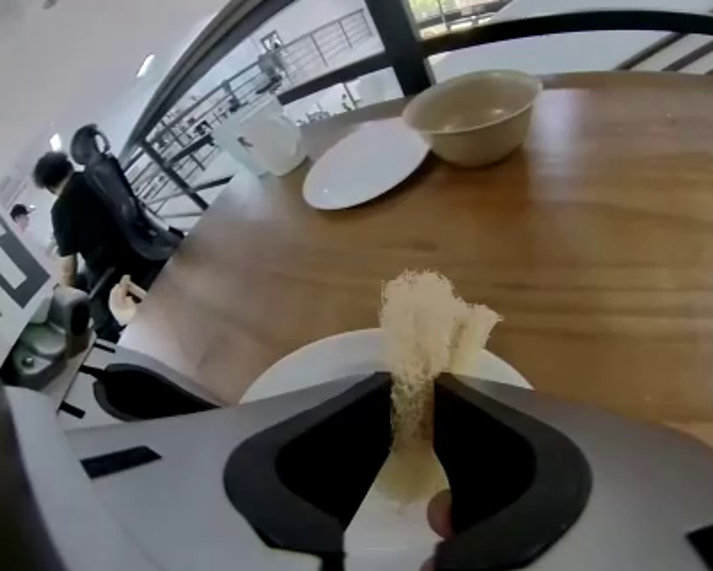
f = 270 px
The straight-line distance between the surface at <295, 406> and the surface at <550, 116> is 12 inches.
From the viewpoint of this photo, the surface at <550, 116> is 7 inches away.
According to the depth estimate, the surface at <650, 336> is 3 inches from the camera.
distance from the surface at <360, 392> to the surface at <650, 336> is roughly 5 inches
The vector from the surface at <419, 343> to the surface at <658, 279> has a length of 5 inches.
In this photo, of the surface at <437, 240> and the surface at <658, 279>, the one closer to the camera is the surface at <658, 279>.
